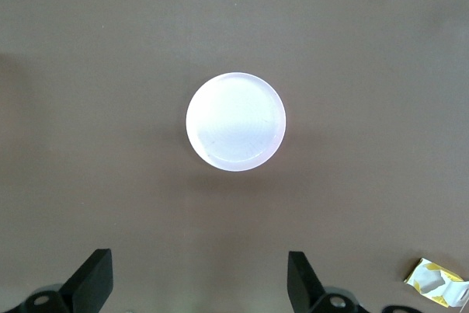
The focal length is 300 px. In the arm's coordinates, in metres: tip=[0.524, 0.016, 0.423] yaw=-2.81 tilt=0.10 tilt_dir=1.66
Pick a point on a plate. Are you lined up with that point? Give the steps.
Plate: pixel (234, 116)
Going straight down, the gripper lands at: (219, 133)
Error right in the image ≈ 0.028 m
Error up in the image ≈ 0.034 m
Image right, in the arm's axes = (cos(yaw), sin(yaw)) = (cos(-2.81), sin(-2.81)) = (-0.946, -0.326)
Image up, in the arm's axes = (-sin(yaw), cos(yaw)) = (0.326, -0.946)
Move = error right · image right + error up · image up = 0.028 · (-0.946, -0.326) + 0.034 · (0.326, -0.946) = (-0.015, -0.041) m
Target = tip + move = (0.524, 0.016) + (-0.015, -0.041) = (0.509, -0.025) m
Length of the move = √((-0.015)² + (-0.041)²) = 0.044 m
Lined up (within 0.02 m)? 0.044 ≥ 0.02, so no
